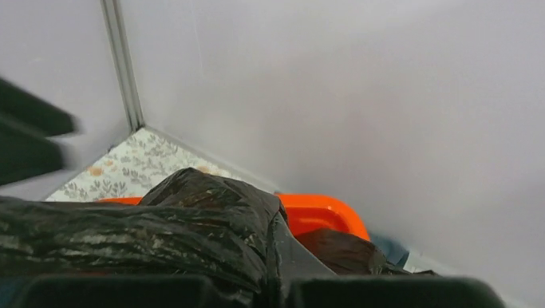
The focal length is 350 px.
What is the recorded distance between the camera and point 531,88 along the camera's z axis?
1.608 feet

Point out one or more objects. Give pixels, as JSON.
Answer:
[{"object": "bag", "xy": [126, 229]}]

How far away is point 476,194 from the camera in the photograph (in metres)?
0.625

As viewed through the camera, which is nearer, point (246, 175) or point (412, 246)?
point (412, 246)

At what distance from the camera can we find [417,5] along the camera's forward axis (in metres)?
0.499

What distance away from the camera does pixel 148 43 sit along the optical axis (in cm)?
79.7

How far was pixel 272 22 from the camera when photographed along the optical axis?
0.621 metres

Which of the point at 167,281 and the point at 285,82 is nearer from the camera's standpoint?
the point at 167,281

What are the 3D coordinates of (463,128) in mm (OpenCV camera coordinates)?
(312, -42, 568)

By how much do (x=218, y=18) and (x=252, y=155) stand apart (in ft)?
1.073

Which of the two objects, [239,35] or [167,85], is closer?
[239,35]

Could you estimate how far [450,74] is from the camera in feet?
1.741

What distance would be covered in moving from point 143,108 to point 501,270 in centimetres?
94.2

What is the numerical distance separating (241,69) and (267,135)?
0.525 feet

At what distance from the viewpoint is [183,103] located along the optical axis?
34.04 inches

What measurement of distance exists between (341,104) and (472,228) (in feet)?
1.174

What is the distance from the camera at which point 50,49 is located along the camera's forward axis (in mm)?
690

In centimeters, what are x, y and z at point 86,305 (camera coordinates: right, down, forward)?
(-1.8, 1.4, 3.1)
